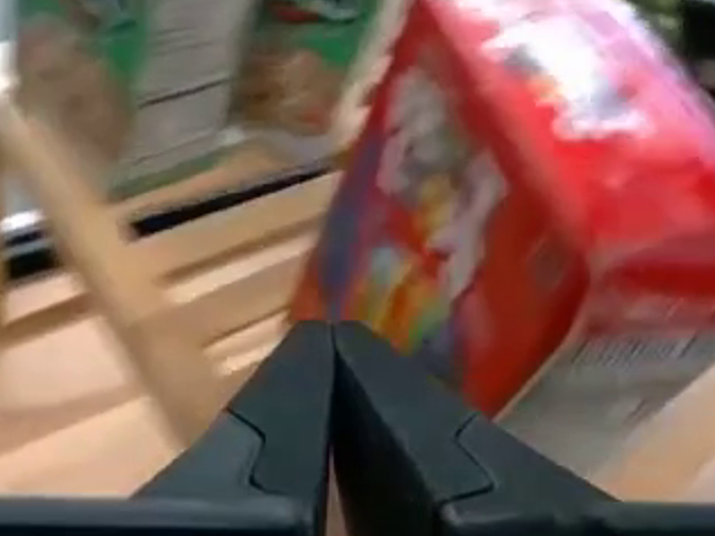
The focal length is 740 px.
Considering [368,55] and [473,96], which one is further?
[368,55]

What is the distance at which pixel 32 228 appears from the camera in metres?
0.406

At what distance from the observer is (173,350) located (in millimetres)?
215

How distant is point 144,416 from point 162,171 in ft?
0.603

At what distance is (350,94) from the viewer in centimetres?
26.4

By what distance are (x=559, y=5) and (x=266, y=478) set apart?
117mm

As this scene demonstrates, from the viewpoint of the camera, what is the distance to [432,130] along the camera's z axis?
0.455 ft

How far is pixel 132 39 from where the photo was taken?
0.196 meters

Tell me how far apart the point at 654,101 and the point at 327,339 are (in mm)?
73

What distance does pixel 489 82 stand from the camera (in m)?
0.126

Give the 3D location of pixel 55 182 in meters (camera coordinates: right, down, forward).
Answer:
(-0.102, -0.029, 0.237)

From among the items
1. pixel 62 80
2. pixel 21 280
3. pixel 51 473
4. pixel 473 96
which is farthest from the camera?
pixel 21 280

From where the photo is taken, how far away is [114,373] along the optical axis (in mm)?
390

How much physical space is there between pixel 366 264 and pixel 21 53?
16.5cm

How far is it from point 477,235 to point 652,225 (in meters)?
0.028

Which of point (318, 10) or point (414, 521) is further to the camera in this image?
point (318, 10)

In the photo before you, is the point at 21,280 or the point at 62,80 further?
the point at 21,280

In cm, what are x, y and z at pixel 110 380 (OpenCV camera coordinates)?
(-13.4, 6.1, 38.6)

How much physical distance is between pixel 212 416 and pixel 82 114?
0.106m

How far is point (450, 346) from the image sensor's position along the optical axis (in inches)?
5.36

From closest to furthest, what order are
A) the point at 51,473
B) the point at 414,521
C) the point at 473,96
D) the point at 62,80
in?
the point at 414,521, the point at 473,96, the point at 62,80, the point at 51,473

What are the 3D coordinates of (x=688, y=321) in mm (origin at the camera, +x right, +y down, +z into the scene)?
(51, 8, 121)

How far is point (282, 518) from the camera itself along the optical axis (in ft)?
0.115
